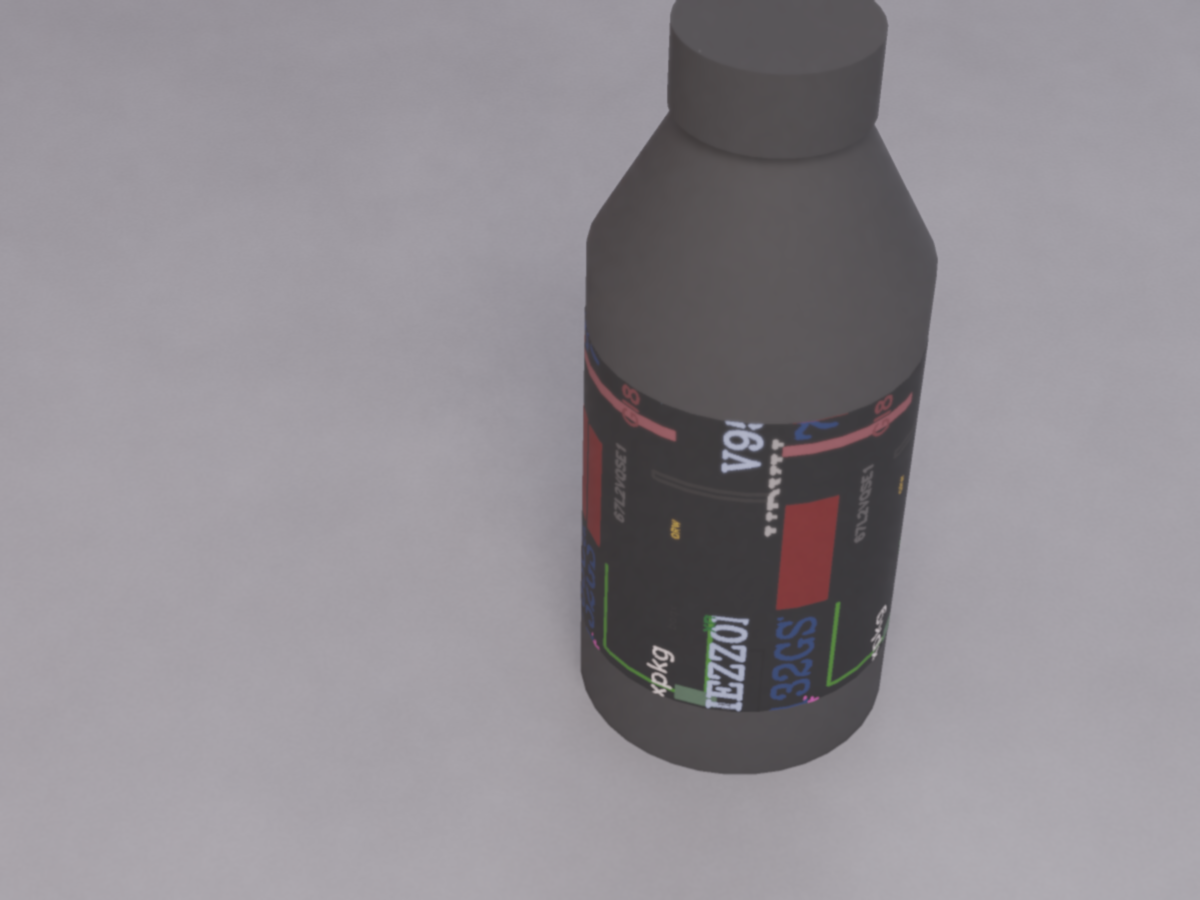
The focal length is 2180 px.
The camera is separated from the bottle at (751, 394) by 0.31 metres.
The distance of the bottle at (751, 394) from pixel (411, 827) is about 0.09 metres.
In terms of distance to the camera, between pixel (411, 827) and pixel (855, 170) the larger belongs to pixel (411, 827).
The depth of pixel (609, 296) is 0.31 metres.
